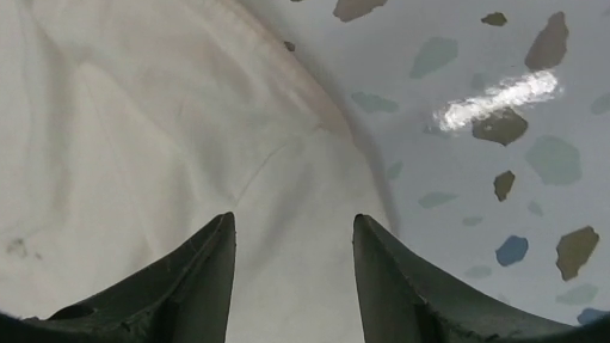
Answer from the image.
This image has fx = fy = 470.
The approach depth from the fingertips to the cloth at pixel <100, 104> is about 8 centimeters.
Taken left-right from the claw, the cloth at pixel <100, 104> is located 9 centimeters to the left.
